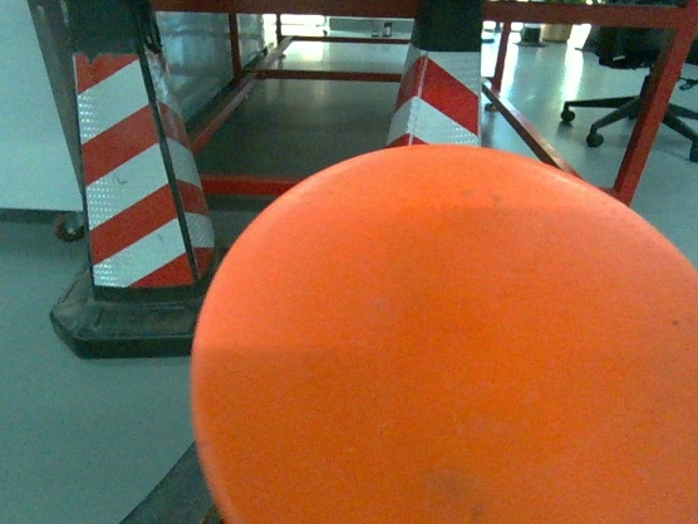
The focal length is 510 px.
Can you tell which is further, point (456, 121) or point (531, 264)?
point (456, 121)

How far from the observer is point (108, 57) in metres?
0.767

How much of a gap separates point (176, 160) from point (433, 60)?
46.7cm

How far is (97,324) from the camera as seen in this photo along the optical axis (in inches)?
36.11

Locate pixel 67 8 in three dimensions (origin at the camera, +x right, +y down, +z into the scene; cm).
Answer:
(-41.6, -37.5, 74.5)

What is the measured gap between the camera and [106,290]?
0.934 metres

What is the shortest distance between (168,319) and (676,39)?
1188mm

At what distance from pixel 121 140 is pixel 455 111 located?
1.831 feet

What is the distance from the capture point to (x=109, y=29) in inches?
29.64

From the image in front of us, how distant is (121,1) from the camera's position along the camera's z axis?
743 mm

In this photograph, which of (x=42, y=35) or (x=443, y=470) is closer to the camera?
(x=443, y=470)

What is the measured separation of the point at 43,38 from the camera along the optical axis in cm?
101.0

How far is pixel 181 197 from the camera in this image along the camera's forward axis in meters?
0.888

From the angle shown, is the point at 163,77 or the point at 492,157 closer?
the point at 492,157

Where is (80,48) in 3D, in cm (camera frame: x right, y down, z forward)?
(-40.0, -32.0, 75.5)

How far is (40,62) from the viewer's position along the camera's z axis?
1031 mm

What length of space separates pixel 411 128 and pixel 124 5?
481 mm

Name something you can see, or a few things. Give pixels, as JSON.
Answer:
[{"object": "orange disc", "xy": [483, 362]}]
